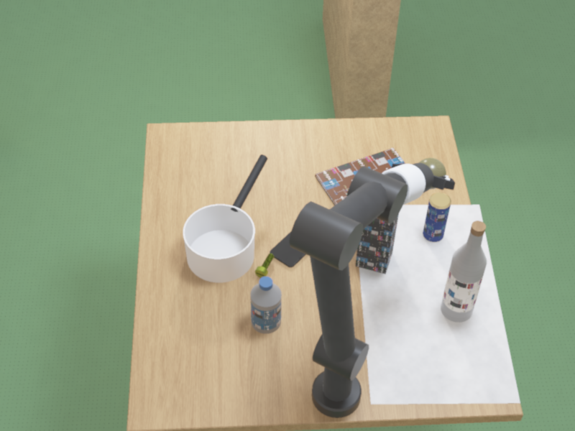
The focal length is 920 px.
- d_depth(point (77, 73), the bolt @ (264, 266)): 1.77 m
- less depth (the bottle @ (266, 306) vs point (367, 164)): the bottle @ (266, 306)
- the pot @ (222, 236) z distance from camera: 2.29 m
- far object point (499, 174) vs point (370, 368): point (499, 174)
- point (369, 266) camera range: 2.23 m
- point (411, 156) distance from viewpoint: 2.49 m
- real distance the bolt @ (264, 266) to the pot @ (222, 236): 0.15 m
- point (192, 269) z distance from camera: 2.22 m
